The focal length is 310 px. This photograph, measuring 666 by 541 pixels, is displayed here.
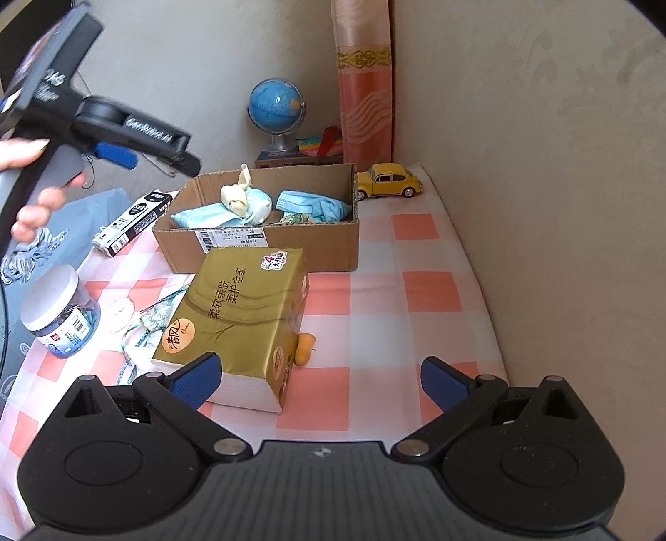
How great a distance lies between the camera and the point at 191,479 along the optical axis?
4.5 cm

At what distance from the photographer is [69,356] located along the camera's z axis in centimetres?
27.7

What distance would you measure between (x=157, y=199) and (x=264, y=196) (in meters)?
0.240

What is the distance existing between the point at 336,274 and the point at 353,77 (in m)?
0.637

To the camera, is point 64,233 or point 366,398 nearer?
point 366,398

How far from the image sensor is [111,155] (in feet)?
0.730

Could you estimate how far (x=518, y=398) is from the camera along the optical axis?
7.5cm

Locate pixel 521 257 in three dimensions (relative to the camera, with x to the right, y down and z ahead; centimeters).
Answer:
(16.6, -2.4, 22.1)

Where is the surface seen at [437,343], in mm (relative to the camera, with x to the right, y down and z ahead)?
(102, 52, 261)

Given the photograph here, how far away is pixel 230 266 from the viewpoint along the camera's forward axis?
0.873ft

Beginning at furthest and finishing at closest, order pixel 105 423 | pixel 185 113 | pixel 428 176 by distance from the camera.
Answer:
pixel 185 113 → pixel 428 176 → pixel 105 423

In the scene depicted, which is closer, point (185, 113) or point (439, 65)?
point (439, 65)

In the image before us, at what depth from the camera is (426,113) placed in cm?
46.9

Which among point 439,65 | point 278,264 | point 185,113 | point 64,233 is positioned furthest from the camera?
point 185,113

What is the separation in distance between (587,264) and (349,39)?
775 millimetres

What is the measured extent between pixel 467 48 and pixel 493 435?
38.7 centimetres

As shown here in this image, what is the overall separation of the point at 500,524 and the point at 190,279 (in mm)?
374

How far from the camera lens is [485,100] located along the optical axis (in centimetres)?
24.5

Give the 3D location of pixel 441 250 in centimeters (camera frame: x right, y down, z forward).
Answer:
(14.0, -4.2, 34.8)

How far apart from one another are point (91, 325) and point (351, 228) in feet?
1.073

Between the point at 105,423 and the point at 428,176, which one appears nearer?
the point at 105,423

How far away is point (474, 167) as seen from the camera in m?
0.306

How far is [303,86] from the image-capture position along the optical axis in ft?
3.449
